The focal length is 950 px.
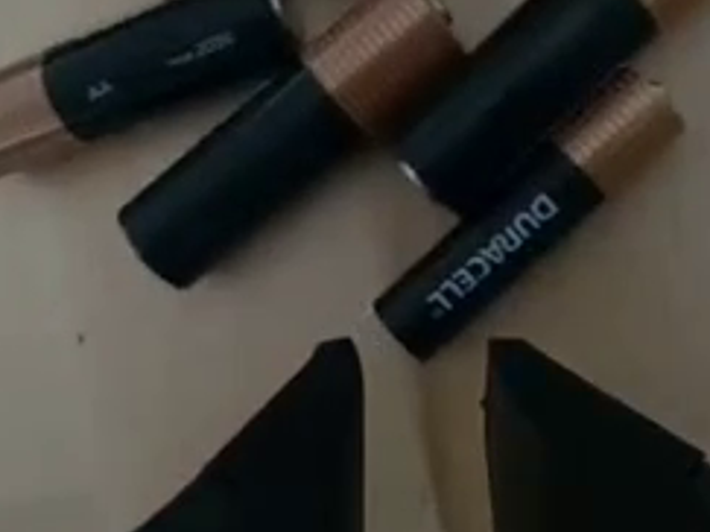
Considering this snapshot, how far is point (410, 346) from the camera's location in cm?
11.9

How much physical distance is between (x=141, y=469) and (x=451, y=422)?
0.143 ft

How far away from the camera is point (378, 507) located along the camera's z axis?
124 mm

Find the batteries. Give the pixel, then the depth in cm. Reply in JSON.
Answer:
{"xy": [466, 71], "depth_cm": 11.5}

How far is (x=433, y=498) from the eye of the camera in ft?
0.404

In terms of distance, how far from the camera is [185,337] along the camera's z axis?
0.131m

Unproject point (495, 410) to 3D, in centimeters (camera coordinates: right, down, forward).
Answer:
(1.4, 1.5, 9.8)

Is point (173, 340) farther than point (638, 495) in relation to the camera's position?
Yes

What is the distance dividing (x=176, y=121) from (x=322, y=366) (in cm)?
5.0

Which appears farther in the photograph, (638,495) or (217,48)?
(217,48)

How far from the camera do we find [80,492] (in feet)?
0.438

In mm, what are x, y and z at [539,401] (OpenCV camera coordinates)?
(17, 12, 88)

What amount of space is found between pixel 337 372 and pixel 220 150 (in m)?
0.038

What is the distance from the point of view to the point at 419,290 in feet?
0.386

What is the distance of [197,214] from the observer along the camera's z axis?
0.120m

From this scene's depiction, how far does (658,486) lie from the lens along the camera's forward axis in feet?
0.233

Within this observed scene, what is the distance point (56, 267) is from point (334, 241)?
4.1 cm
